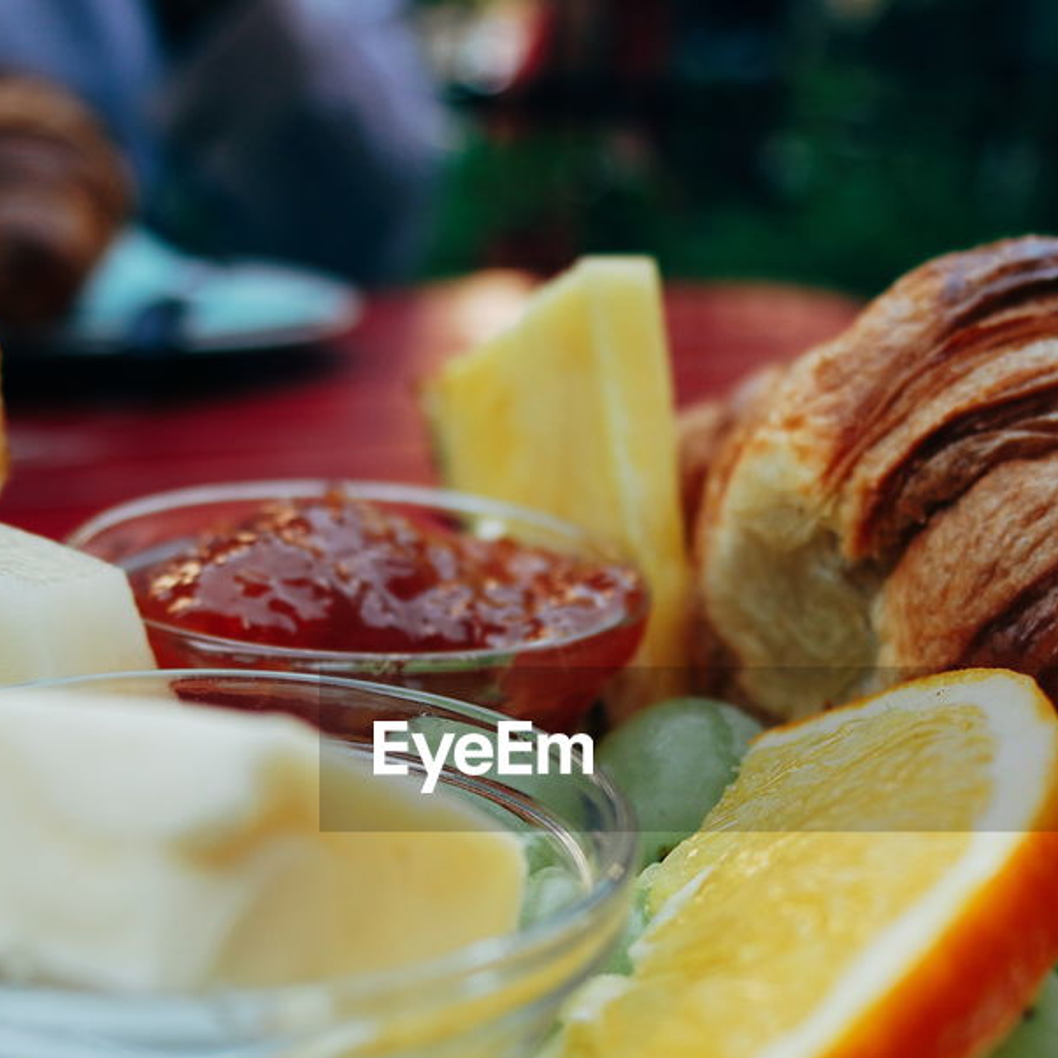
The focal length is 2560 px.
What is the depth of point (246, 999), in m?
0.175
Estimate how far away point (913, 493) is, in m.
0.268
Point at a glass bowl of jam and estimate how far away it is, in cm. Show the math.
Location: (378, 590)
Endpoints: (69, 541), (643, 625)
Size in the image = sqrt((643 - 69)**2 + (625 - 541)**2) = 580 px
True size ~ 6.3 cm
Depth = focal length * true size / size in the image = 2560 * 6.3 / 580 = 27.8 cm
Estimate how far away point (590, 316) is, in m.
0.309
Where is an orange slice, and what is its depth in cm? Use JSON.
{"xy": [743, 1027], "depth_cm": 19.3}
